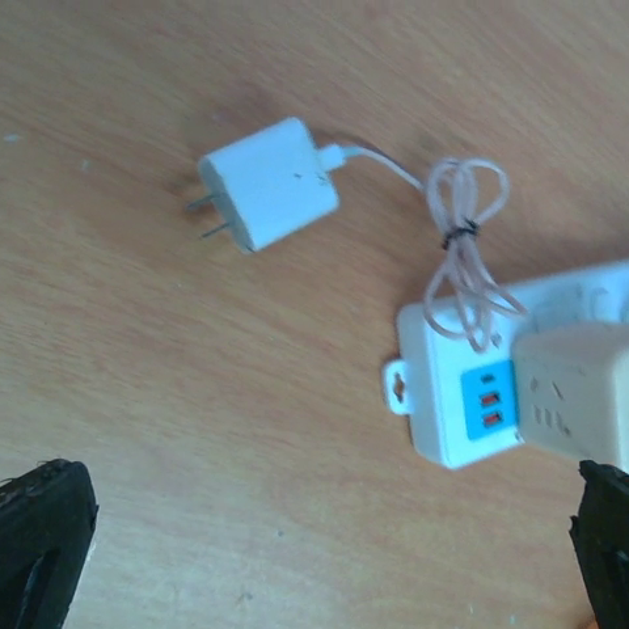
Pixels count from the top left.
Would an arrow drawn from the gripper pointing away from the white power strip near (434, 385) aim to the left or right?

left

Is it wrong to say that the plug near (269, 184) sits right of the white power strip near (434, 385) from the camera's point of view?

yes

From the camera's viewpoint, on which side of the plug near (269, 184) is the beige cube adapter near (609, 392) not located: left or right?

left

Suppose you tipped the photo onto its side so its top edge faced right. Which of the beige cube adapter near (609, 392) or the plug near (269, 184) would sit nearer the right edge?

the plug

